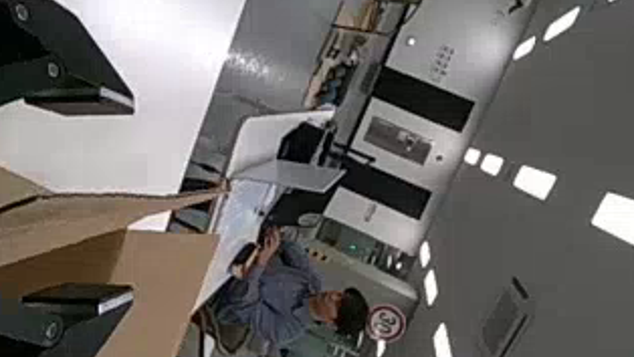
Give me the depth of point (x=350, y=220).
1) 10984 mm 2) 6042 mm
1
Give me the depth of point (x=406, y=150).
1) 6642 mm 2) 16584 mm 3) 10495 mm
3
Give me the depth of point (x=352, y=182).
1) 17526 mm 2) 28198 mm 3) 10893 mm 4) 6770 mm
3
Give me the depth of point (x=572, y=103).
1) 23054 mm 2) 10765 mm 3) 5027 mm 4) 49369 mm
3
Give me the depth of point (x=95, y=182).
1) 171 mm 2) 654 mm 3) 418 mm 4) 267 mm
3
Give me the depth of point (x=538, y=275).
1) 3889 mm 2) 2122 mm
1
